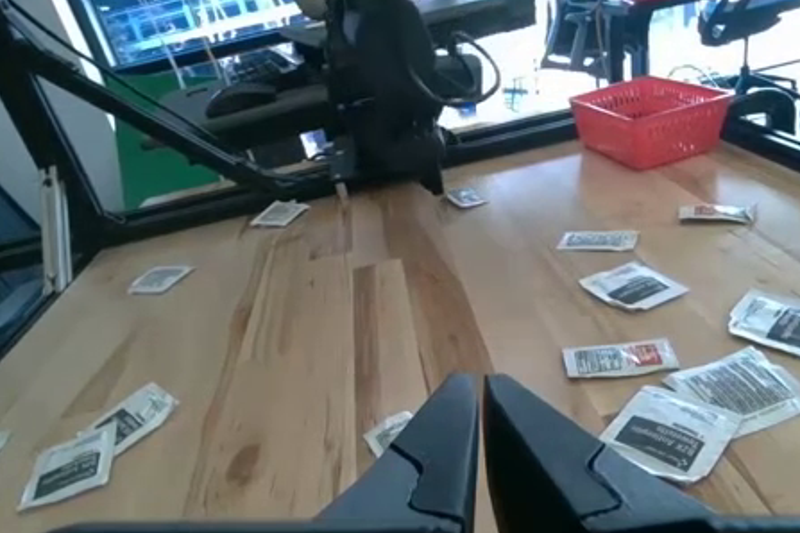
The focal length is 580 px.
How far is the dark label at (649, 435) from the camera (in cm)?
26.4
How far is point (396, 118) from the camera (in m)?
0.534
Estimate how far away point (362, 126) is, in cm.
67.5
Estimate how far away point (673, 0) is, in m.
2.109
